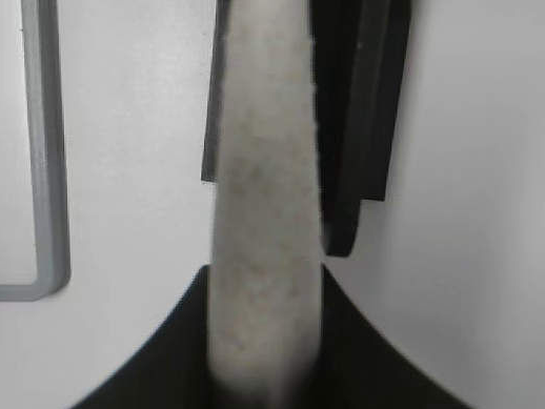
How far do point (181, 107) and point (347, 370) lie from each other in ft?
0.544

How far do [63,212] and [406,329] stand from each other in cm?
16.2

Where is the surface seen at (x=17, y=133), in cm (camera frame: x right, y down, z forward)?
(-10.8, -3.0, 21.8)

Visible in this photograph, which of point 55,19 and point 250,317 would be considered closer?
point 250,317

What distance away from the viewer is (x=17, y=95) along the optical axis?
0.216 m

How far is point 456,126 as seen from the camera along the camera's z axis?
8.69 inches

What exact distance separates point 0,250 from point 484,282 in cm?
21.4

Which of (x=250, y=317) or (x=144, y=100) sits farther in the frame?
(x=144, y=100)

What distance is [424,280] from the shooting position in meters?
0.232

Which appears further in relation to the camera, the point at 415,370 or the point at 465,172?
the point at 465,172

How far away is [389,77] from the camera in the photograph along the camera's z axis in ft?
0.697

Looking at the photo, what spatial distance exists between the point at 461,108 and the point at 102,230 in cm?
16.4

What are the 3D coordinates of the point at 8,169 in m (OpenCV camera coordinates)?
(-0.112, -0.015, 0.221)

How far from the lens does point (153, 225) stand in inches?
9.02

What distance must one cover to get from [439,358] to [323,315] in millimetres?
169

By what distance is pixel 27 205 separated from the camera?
223 millimetres

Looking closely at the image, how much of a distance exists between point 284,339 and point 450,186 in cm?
16.1

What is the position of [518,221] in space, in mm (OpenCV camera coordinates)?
(107, 7, 227)

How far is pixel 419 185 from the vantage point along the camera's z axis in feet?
0.739

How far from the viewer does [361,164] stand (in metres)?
0.106

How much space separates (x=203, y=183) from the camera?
22.6cm
